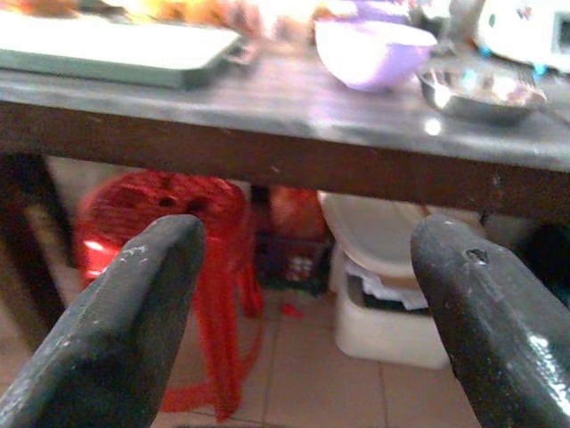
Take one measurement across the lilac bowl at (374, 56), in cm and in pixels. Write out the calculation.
Physical span ≈ 12.4 cm
Opposite edges: (320, 55), (429, 57)
Span in pixels = √((429 - 320)² + (57 - 55)²) = 109 px
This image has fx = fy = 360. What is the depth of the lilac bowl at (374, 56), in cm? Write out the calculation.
Distance = focal length × physical span / span in pixels = 360 × 12.4 / 109 = 41.0 cm
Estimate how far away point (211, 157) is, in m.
0.37
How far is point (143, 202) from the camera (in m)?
0.62
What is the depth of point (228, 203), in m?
0.62
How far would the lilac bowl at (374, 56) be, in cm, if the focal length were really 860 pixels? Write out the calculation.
Distance = focal length × physical span / span in pixels = 860 × 12.4 / 109 = 97.8 cm
